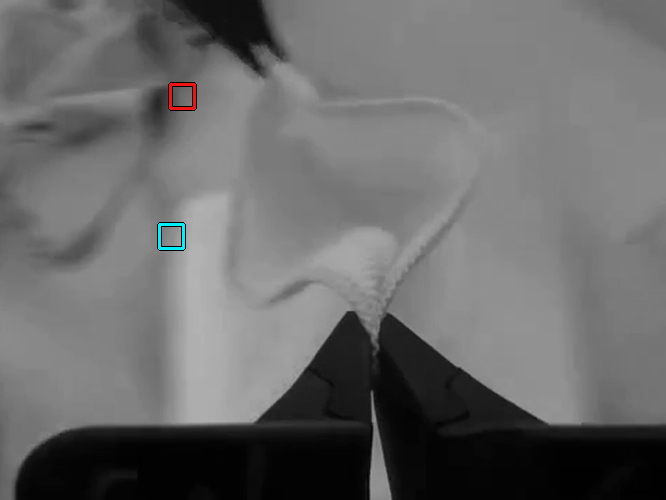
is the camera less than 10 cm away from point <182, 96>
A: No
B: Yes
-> A
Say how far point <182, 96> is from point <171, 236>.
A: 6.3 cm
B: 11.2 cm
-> B
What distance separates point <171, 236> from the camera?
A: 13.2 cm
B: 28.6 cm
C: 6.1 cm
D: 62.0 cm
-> B
